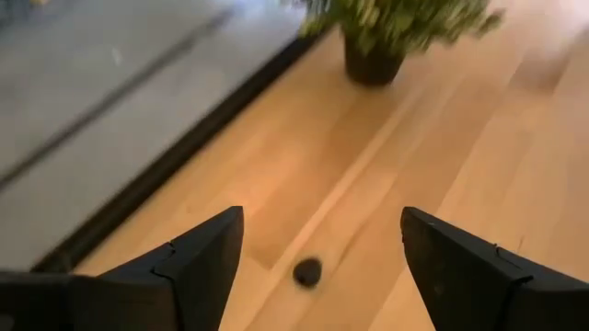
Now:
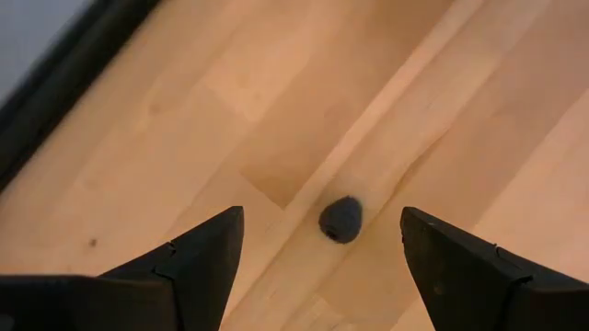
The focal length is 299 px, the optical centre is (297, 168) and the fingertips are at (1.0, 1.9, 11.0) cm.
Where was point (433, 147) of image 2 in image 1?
[364, 226]
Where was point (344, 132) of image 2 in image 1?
[308, 220]
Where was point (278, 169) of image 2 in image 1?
[266, 244]
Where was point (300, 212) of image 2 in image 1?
[280, 273]
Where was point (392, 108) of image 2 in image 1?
[336, 204]
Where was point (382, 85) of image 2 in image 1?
[330, 190]
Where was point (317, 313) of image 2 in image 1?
out of view
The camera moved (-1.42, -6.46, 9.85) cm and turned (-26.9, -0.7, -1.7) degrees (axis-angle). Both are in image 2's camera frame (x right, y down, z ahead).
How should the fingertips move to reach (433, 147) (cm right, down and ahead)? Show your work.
Same point in image 1: (364, 226)
Lens distortion: small
Without the rotation = (364, 226) rotated by (26.9, 0.7, 1.7) degrees = (370, 85)
Disparity in x = 370 - 433 = -63 px
Pixels from centre = 370 - 297 = 73 px
Depth = (focal length * move right - pixels from centre * move ahead) / disparity = (299 * (-1.42) - 73 * 9.85) / (-63) = (-424.58 - 719.05) / (-63) = -1143.63 / (-63) = 18.2 cm
Right of the camera = (x - centre x) * depth / focal length = (433 - 297) * 18.2 / 299 = 8.3 cm
Down from the camera = (y - centre y) * depth / focal length = (147 - 168) * 18.2 / 299 = -1.3 cm
From the fingertips = (right, down, depth) - fingertips = (8.3, -1.3, 18.2) - (1.0, 1.9, 11.0) = (7.3, -3.2, 7.2) cm
Is that point where the fingertips would close? no
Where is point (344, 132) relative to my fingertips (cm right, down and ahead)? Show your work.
Same point in image 1: (308, 220)
Lens distortion: small
Without the rotation = (308, 220) rotated by (26.9, 0.7, 1.7) degrees = (313, 77)
Disparity in y = 77 - 132 = -55 px
Pixels from centre = 77 - 168 = -91 px
Depth = (focal length * move down - pixels from centre * move ahead) / disparity = (299 * (-6.46) - (-91) * 9.85) / (-55) = (-1931.54 - (-896.35)) / (-55) = -1035.19 / (-55) = 18.8 cm
Right of the camera = (x - centre x) * depth / focal length = (344 - 297) * 18.8 / 299 = 3.0 cm
Down from the camera = (y - centre y) * depth / focal length = (132 - 168) * 18.8 / 299 = -2.3 cm
From the fingertips = (right, down, depth) - fingertips = (3.0, -2.3, 18.8) - (1.0, 1.9, 11.0) = (2.0, -4.2, 7.8) cm
Is that point where the fingertips would close? no
